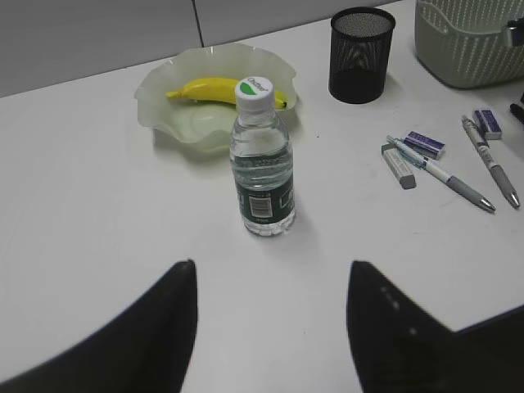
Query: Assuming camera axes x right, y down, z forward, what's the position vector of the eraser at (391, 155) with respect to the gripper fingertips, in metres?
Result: [0.152, -0.065, 0.364]
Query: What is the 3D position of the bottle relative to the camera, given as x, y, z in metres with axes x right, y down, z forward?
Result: [-0.001, -0.025, 0.336]
